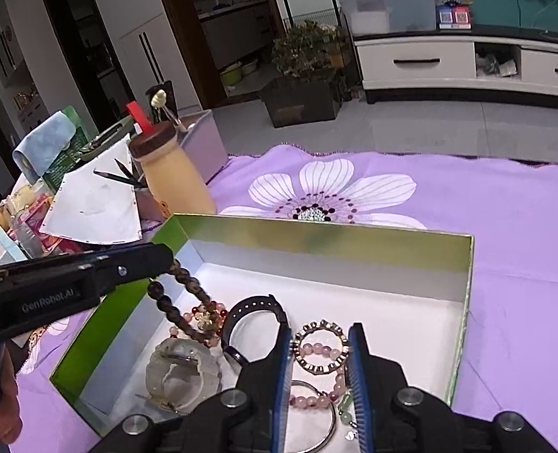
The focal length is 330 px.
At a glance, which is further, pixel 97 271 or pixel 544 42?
pixel 544 42

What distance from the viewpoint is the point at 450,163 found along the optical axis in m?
0.37

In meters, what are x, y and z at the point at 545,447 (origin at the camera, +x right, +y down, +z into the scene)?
(0.056, 0.048, 0.042)

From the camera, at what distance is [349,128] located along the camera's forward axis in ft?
5.12

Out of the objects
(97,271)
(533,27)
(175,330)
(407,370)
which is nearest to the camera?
(97,271)

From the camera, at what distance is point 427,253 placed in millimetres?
211

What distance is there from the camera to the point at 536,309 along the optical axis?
19.6cm

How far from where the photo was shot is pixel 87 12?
9.979ft

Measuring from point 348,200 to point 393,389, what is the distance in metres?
0.31

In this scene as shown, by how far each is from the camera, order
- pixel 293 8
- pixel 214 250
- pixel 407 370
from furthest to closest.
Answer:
1. pixel 293 8
2. pixel 214 250
3. pixel 407 370

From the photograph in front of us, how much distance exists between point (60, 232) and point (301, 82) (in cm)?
152.8

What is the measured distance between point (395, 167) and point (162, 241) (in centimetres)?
28.9

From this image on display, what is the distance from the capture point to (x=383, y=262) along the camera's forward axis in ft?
0.78

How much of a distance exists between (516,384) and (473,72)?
64.62 inches

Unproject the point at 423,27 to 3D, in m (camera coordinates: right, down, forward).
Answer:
(0.667, -1.003, 1.318)

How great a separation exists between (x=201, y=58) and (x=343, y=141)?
1.72 meters

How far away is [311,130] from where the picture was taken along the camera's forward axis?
1.67 meters

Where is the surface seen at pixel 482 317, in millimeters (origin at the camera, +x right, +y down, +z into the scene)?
(153, 68, 212)

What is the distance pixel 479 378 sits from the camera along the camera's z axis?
0.586ft

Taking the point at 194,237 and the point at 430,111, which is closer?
the point at 194,237

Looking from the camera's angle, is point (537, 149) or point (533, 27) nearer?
point (537, 149)

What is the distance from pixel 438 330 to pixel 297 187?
0.880 feet

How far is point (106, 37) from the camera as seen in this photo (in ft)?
8.14
